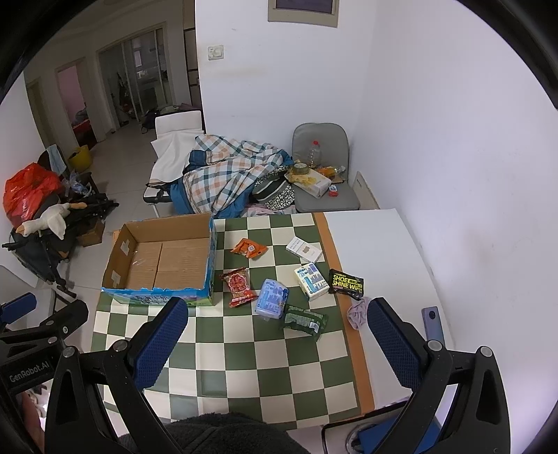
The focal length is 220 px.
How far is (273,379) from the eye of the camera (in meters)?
0.46

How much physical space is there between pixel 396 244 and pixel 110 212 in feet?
7.76

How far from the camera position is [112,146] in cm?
254.6

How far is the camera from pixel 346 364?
1.606ft

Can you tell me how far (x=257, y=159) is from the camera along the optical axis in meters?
1.24

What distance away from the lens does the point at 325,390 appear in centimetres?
44.5

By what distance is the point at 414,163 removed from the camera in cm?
71.9

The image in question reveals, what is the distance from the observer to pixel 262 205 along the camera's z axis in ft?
4.29

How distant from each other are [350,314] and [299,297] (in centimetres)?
15.7

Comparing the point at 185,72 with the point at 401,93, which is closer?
the point at 401,93

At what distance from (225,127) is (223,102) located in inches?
6.75

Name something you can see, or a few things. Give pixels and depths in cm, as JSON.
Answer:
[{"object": "orange packet", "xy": [249, 249], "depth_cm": 67.9}, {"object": "light-blue pack", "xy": [272, 298], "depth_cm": 54.8}, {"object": "red snack packet", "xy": [239, 286], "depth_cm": 59.5}, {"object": "black-and-yellow wipes pack", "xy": [346, 284], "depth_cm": 62.1}, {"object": "dark-green packet", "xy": [304, 321], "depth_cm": 51.5}, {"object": "pale-pink cloth", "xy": [357, 313], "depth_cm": 56.5}]

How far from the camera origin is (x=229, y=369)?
1.556ft

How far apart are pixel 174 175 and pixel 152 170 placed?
0.26 metres

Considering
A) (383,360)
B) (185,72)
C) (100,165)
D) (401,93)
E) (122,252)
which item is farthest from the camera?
(185,72)

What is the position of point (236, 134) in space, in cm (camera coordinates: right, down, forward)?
(-26.1, -64.8, 125.5)

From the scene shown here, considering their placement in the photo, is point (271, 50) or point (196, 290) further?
point (271, 50)

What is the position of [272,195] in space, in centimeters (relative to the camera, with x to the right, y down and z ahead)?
(-2.9, -23.6, 125.6)
